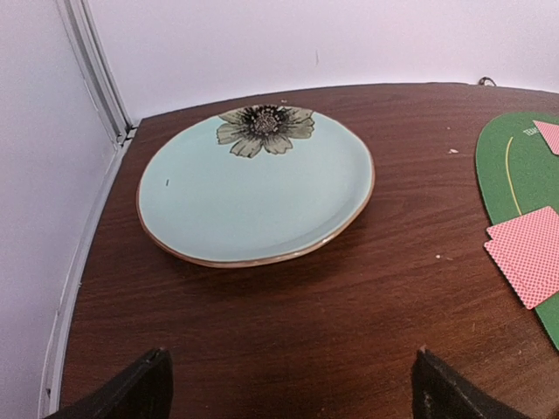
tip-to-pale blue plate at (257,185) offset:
Left by 2.7 cm, up by 1.2 cm, forward by 16.9 cm
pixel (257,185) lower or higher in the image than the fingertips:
Higher
